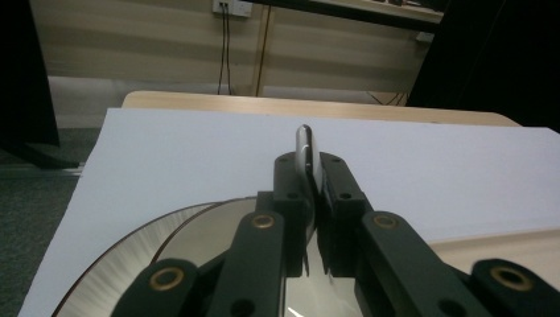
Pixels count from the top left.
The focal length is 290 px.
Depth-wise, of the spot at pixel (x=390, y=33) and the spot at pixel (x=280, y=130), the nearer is the spot at pixel (x=280, y=130).
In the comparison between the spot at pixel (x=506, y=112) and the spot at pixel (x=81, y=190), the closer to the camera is the spot at pixel (x=81, y=190).
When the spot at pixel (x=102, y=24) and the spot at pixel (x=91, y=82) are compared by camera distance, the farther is the spot at pixel (x=91, y=82).
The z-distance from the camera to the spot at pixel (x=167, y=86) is 135 cm.
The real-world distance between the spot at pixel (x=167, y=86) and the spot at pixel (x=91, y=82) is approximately 37 cm.
